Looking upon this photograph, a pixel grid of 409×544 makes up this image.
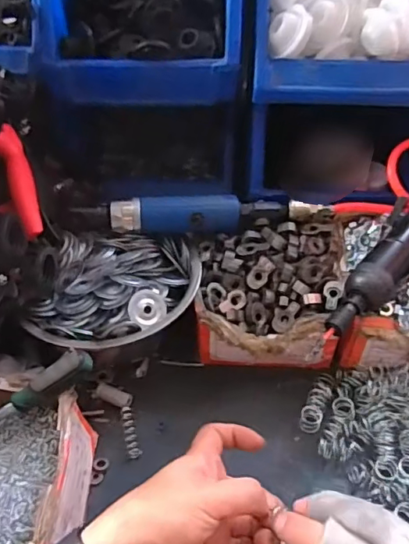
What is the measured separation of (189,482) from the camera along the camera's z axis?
308 millimetres

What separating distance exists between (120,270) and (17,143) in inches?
7.07

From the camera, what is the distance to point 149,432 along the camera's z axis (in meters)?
0.465

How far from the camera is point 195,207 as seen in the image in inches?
20.16

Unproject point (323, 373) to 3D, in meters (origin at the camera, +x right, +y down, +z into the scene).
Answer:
(0.113, 0.098, 0.490)

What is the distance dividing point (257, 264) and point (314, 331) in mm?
86

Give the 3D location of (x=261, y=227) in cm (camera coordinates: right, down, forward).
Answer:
(5.7, -4.3, 52.8)

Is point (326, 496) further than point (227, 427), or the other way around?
point (227, 427)

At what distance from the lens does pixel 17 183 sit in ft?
1.648

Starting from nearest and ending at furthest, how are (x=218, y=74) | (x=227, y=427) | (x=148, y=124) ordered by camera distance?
(x=227, y=427) < (x=218, y=74) < (x=148, y=124)

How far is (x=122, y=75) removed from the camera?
1.808 feet

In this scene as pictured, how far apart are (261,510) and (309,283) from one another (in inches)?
8.96

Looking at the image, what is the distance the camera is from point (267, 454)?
0.440 metres

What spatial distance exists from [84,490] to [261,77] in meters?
0.412

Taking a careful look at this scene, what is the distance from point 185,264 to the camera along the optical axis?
50.9 cm

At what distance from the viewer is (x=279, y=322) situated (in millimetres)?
473

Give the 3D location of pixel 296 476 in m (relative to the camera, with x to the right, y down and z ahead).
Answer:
(0.077, 0.173, 0.426)

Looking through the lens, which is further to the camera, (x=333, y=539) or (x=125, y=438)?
(x=125, y=438)

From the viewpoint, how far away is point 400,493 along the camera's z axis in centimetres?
41.1

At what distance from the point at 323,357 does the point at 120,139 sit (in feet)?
1.427

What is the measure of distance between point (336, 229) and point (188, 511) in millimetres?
341

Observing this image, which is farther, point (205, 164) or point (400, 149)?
point (205, 164)

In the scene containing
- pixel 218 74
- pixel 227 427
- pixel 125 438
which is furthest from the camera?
pixel 218 74
